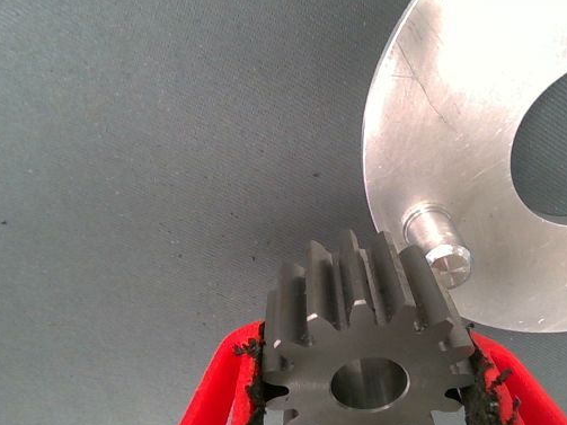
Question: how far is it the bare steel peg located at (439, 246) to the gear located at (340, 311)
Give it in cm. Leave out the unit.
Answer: 5.3

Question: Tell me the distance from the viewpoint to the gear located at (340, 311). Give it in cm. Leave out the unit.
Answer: 7.9

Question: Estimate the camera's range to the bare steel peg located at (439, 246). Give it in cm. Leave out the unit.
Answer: 12.0

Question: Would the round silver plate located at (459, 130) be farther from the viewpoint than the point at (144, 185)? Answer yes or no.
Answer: No

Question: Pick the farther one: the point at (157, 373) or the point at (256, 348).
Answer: point at (157, 373)

